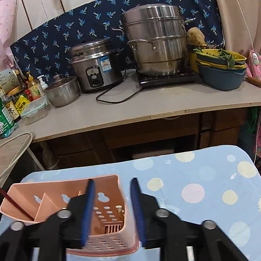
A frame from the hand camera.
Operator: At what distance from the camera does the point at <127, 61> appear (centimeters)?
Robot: 98.0 centimeters.
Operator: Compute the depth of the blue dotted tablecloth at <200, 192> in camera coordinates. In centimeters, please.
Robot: 27.8 centimeters.
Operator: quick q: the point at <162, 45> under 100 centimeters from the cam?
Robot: Yes.
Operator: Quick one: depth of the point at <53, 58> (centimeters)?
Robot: 92.7 centimeters.
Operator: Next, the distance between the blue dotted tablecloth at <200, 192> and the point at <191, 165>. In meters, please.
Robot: 0.075 meters.
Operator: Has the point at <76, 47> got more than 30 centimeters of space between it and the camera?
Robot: Yes.
